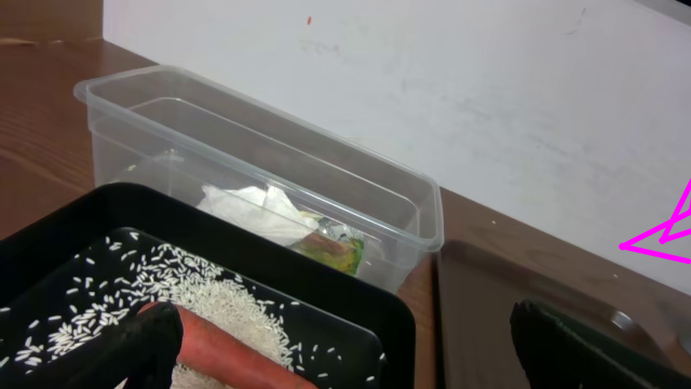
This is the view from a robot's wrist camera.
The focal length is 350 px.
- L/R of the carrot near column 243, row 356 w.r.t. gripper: Left.
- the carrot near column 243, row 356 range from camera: 21.7 cm.
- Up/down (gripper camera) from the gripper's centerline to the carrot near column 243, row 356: Down.
